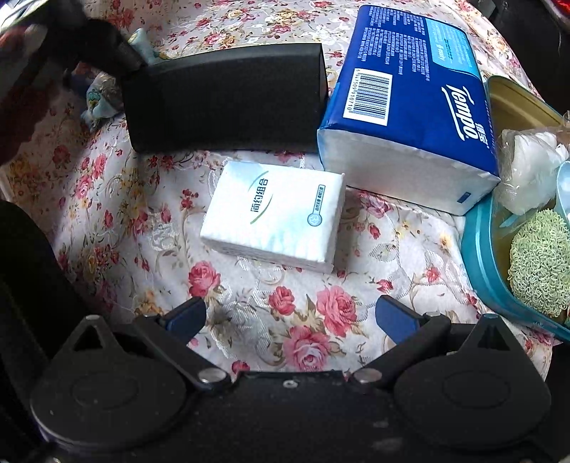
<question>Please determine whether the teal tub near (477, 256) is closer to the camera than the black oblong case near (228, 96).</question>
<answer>yes</answer>
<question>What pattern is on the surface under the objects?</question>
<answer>Pink and red flowers</answer>
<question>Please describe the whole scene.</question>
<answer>A white box sits on a floral-patterned surface, with a long black case and a blue and white Tempo pack behind it. On the right is a teal container holding a few items, including a bumpy pale green one. Dark gripper fingers reach in from the bottom of the view.</answer>
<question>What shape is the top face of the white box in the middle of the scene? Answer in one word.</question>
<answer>Rectangular</answer>
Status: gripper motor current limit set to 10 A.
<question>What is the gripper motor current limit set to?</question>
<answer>The gripper motor current limit is set to 10 A.</answer>
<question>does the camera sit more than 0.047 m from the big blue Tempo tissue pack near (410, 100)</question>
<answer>yes</answer>
